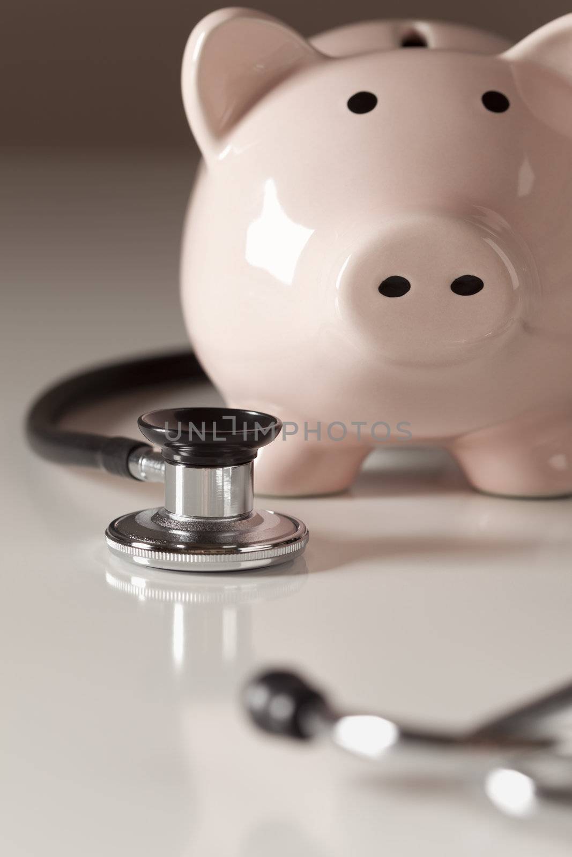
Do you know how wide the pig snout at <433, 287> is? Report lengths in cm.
Just about 5 centimetres.
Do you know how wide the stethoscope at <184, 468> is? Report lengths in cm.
Just about 4 centimetres.
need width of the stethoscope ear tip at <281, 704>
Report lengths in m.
That'd be about 0.01 metres.
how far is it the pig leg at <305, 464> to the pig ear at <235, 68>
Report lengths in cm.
Somewhere around 10 centimetres.
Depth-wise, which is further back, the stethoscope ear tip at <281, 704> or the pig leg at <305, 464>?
The pig leg is the farther one.
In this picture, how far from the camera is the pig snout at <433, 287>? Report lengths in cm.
Around 43 centimetres.
